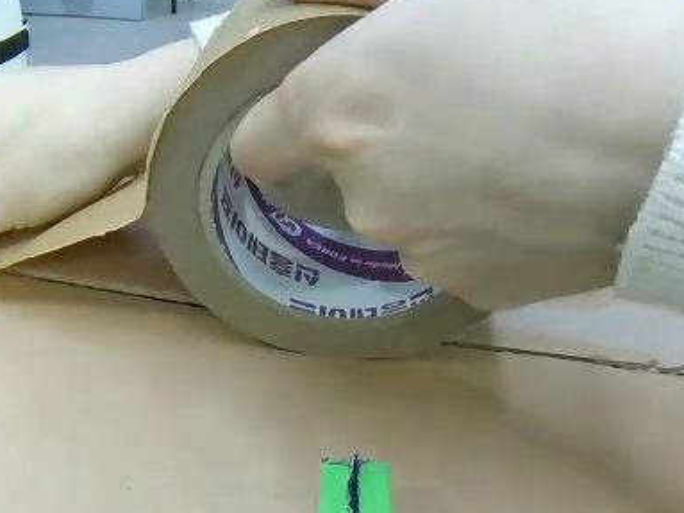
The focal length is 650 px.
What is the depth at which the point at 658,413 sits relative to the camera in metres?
0.197

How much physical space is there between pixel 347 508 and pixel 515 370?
4.17 inches

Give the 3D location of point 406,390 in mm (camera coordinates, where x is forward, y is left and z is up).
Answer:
(197, -20, -41)

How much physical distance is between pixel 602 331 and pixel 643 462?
0.203ft

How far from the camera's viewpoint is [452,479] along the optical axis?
0.527 ft

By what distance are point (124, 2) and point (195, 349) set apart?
3733 millimetres

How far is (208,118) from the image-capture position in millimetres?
173

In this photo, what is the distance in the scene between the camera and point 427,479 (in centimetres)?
16.0

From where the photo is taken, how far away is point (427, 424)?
6.93 inches

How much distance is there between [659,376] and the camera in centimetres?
21.3

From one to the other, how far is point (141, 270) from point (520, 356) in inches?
5.47

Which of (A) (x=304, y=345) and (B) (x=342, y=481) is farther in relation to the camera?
(A) (x=304, y=345)

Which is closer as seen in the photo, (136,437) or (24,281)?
(136,437)

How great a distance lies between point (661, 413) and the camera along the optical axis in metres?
0.197

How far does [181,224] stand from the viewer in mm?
189

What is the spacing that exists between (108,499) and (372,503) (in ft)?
0.226

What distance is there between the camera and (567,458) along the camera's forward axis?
0.566 ft

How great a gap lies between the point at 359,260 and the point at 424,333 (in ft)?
0.104

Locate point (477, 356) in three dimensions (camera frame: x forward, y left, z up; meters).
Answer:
(0.213, -0.046, -0.033)

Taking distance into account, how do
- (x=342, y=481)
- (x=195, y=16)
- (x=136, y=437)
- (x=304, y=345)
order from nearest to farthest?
(x=342, y=481) < (x=136, y=437) < (x=304, y=345) < (x=195, y=16)

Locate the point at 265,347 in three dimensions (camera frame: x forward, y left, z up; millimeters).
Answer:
(207, 25, -29)

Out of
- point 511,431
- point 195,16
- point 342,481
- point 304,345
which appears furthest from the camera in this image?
point 195,16

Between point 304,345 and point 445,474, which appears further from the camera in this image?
point 304,345
